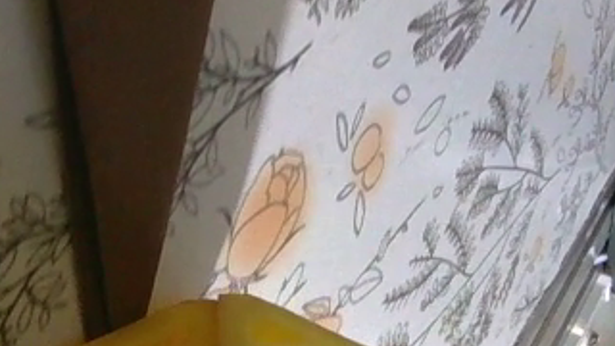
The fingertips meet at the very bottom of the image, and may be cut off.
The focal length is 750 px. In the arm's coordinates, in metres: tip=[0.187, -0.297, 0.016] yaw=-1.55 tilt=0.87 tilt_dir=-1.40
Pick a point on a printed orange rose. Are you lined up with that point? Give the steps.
Printed orange rose: pixel (268, 216)
Where the gripper would land if it went straight down: (196, 324)
Gap right in the image ~ 0.015 m
Gap up in the image ~ 0.010 m
Image right, in the arm's axes = (cos(yaw), sin(yaw)) = (cos(-1.55), sin(-1.55)) = (0.021, -1.000)
Image up, in the arm's axes = (-sin(yaw), cos(yaw)) = (1.000, 0.021)
Move = gap right * image right + gap up * image up = 0.015 * (0.021, -1.000) + 0.010 * (1.000, 0.021) = (0.010, -0.015) m
Goal = tip + move = (0.187, -0.297) + (0.010, -0.015) = (0.197, -0.312) m
Distance to move = sqrt(0.010**2 + (-0.015)**2) = 0.018 m
Lined up (within 0.02 m)? 0.018 < 0.02, so yes
